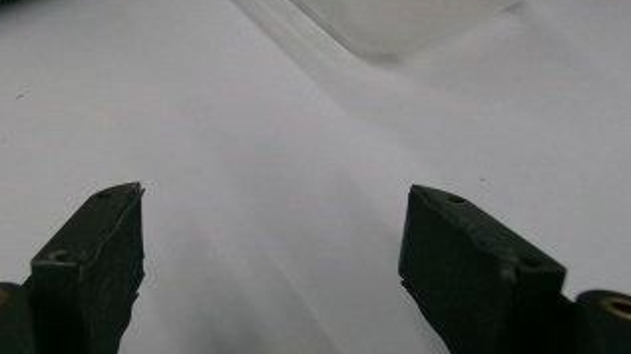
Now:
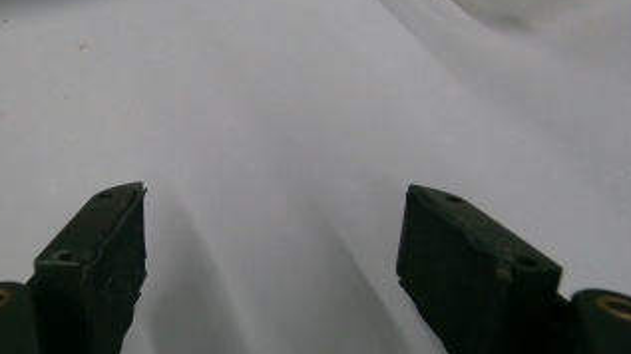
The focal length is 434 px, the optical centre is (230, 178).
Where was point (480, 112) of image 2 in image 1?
[360, 134]
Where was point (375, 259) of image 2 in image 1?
[269, 260]
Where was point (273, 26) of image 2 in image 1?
[187, 71]
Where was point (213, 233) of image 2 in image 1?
hidden
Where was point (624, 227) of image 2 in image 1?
hidden
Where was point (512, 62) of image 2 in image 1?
[387, 92]
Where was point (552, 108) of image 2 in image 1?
[418, 127]
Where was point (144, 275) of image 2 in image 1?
on the gripper
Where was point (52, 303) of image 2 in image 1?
on the gripper
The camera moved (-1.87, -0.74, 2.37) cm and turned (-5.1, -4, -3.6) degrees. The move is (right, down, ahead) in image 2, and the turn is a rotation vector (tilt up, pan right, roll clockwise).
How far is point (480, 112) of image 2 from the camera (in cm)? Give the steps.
Same point in image 1: (360, 134)
Lens distortion: small
Without the rotation = (360, 134) rotated by (5.1, 4, 3.6) degrees = (400, 103)
Disparity in x = 400 - 480 = -80 px
Pixels from centre = 400 - 230 = 170 px
Depth = (focal length * move right - pixels from centre * move ahead) / disparity = (434 * (-1.87) - 170 * 2.37) / (-80) = (-811.58 - 402.9) / (-80) = -1214.48 / (-80) = 15.2 cm
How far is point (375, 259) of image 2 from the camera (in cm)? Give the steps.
Same point in image 1: (269, 260)
Lens distortion: small
Without the rotation = (269, 260) rotated by (5.1, 4, 3.6) degrees = (295, 224)
Disparity in x = 295 - 375 = -80 px
Pixels from centre = 295 - 230 = 65 px
Depth = (focal length * move right - pixels from centre * move ahead) / disparity = (434 * (-1.87) - 65 * 2.37) / (-80) = (-811.58 - 154.05) / (-80) = -965.63 / (-80) = 12.1 cm
